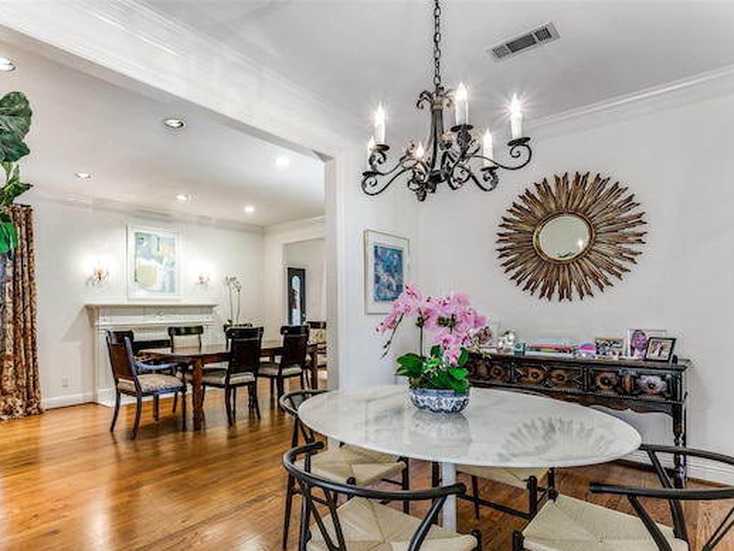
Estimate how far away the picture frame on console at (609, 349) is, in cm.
323.6
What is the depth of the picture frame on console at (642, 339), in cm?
313.3
